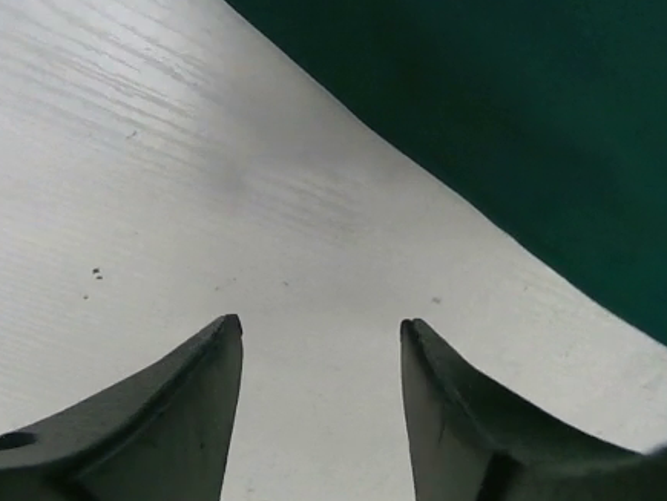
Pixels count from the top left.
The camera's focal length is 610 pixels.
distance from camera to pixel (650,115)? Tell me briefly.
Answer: Close to 15.7 centimeters.
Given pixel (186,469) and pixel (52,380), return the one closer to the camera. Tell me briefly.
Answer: Pixel (186,469).
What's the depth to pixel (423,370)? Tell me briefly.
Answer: Somewhere near 10.6 centimeters.
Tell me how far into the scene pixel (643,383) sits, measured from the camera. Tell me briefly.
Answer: About 23.6 centimeters.
